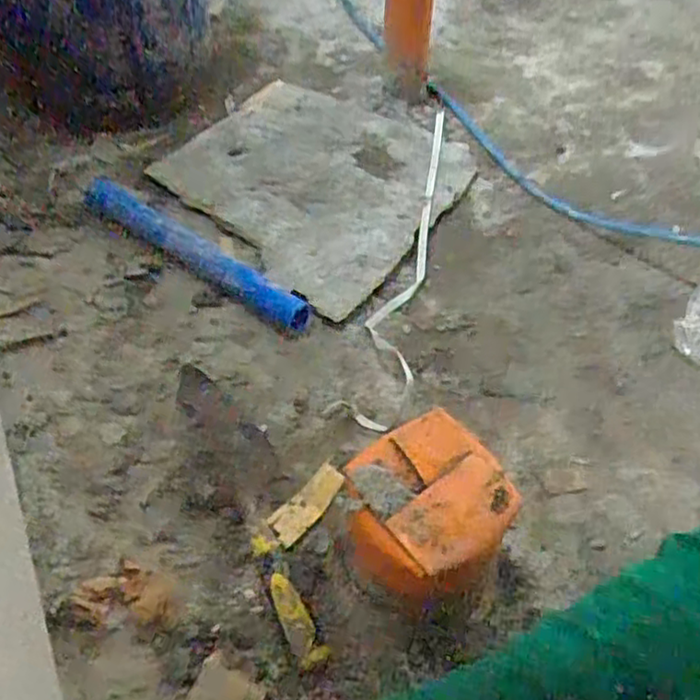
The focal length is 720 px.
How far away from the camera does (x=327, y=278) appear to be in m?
0.78

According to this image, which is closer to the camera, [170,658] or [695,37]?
[170,658]

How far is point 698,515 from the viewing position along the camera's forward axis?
65.6 cm

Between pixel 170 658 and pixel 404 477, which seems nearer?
pixel 404 477

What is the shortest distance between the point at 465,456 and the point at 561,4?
1.04 meters

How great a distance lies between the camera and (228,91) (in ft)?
3.30

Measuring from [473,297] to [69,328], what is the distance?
43.1 cm

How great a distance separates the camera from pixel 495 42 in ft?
3.86

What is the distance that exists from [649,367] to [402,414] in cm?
27.1

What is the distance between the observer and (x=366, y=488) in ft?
1.54

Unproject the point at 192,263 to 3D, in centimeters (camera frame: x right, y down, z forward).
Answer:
(-17.0, -9.3, 77.4)

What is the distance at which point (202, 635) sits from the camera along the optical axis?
1.833 feet

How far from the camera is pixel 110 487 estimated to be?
2.058 ft

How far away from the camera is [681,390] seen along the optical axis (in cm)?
73.6

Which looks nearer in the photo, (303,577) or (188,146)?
(303,577)

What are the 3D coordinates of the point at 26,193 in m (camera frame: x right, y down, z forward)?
(-0.371, -0.179, 0.825)

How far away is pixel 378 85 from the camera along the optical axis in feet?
3.30

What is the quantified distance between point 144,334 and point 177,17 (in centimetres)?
41.7

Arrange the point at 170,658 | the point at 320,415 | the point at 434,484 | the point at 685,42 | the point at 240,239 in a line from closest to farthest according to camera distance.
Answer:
the point at 434,484 < the point at 170,658 < the point at 320,415 < the point at 240,239 < the point at 685,42

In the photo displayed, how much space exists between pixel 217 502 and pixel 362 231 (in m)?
0.37

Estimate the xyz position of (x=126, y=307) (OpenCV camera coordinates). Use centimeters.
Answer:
(-23.4, -4.5, 75.4)

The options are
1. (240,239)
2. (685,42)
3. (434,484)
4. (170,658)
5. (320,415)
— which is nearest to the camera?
(434,484)

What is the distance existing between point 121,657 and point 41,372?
0.29 metres
